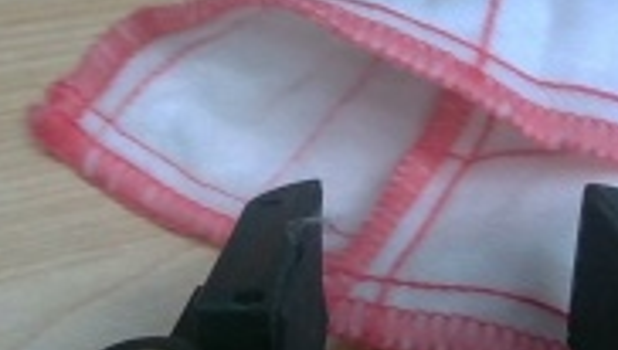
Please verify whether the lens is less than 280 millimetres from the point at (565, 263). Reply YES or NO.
YES

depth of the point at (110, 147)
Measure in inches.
The camera is separated from the point at (110, 147) by 5.8 inches.

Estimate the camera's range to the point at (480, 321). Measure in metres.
The range from the camera to the point at (480, 321) is 0.125 metres.

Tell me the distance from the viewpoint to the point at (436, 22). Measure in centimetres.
Along the camera's viewing axis, the point at (436, 22) is 12.9 centimetres out.

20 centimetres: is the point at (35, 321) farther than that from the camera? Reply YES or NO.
NO

